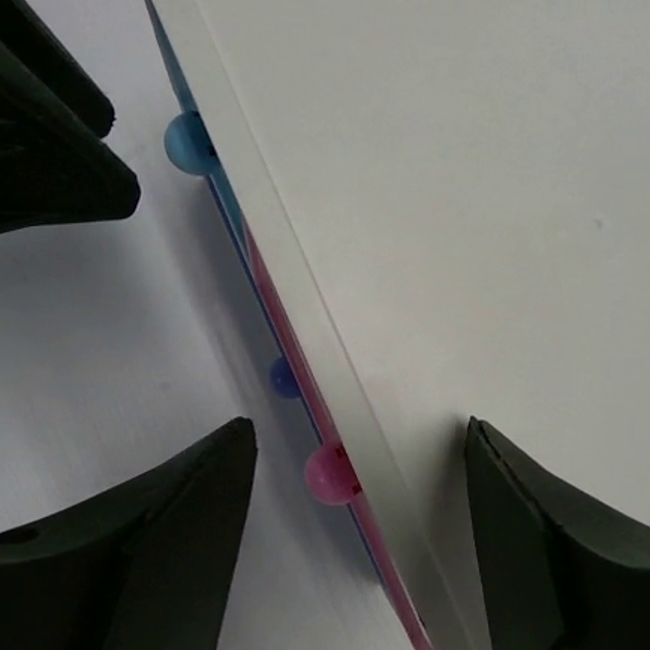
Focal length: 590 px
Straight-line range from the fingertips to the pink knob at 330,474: 0.030 m.
